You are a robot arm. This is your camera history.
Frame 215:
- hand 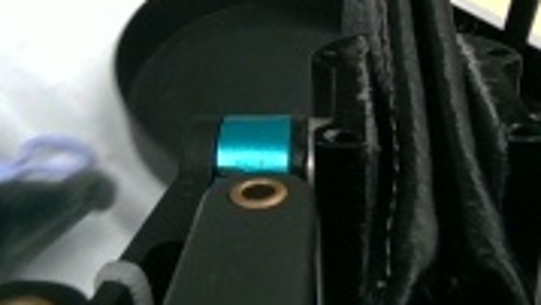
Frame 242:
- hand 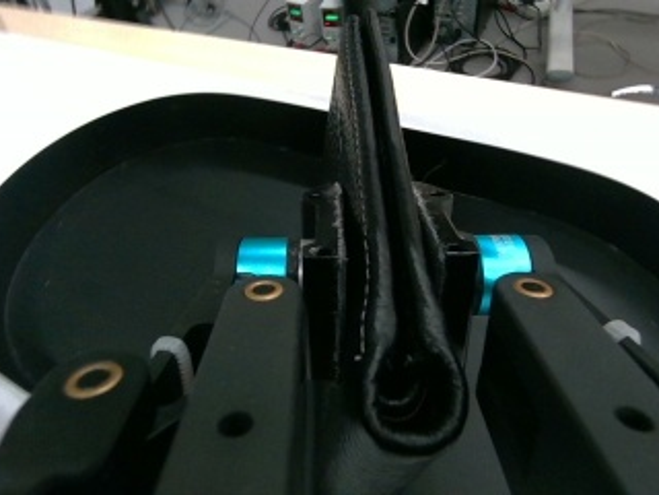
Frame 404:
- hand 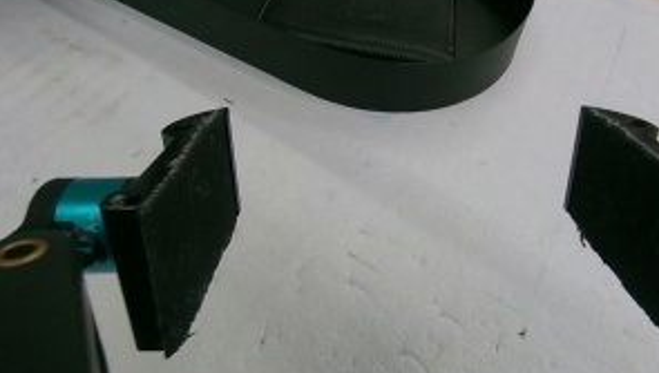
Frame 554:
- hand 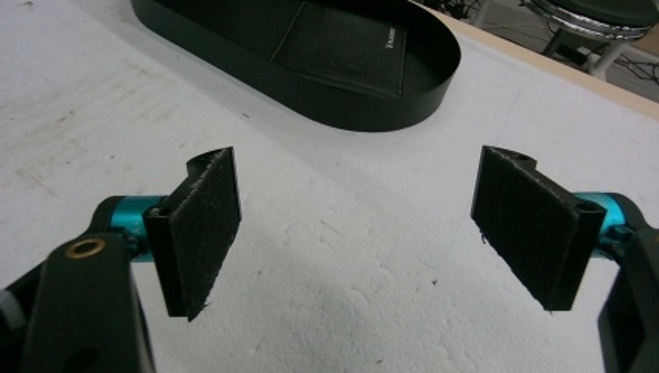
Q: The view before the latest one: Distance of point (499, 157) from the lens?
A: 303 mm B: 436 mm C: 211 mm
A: C
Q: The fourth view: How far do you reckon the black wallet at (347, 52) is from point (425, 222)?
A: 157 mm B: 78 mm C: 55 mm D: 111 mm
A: A
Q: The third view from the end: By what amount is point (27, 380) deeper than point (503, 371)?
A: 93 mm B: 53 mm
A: A
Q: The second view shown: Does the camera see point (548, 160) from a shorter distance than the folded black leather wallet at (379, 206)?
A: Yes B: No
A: B
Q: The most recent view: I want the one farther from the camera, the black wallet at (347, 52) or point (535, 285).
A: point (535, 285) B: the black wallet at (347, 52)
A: B
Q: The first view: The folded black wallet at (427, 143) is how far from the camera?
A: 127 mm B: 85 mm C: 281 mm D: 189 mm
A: B
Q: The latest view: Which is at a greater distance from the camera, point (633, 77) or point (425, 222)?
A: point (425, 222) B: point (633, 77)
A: B
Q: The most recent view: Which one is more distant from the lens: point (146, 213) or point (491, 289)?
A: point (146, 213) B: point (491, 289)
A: B
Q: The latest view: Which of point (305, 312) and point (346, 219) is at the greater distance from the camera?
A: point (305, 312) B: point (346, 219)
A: B
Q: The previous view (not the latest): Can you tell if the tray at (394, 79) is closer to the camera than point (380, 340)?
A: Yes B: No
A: B
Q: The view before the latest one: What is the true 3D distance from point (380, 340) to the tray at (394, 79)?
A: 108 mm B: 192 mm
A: A
